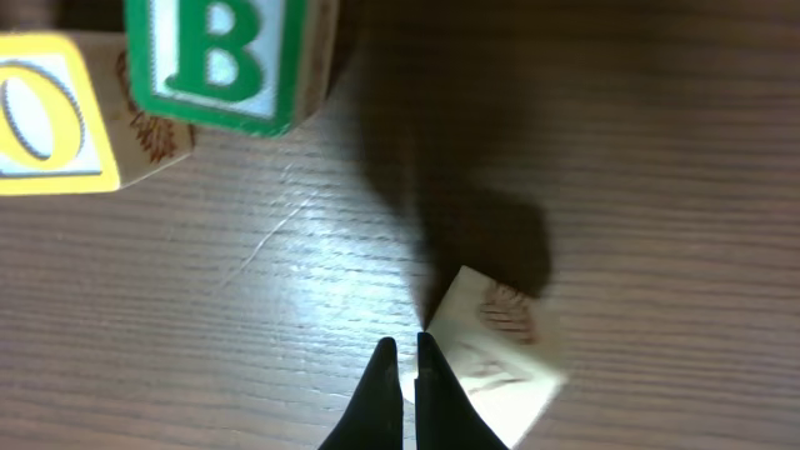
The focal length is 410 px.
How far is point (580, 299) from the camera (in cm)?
12.3
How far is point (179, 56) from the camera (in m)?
0.07
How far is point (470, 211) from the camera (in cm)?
11.3
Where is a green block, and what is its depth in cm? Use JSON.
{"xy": [231, 56], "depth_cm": 7.0}
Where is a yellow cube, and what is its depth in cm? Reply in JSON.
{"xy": [84, 144], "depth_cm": 7.8}
